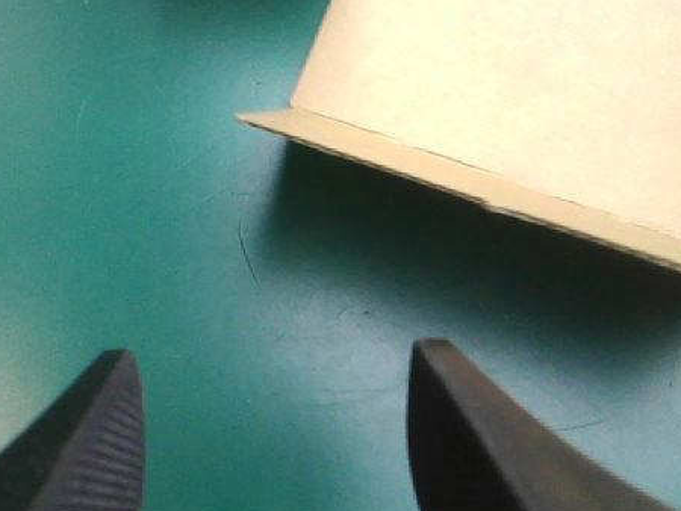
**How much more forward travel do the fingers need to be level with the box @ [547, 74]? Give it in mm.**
around 171 mm

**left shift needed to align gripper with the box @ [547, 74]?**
no

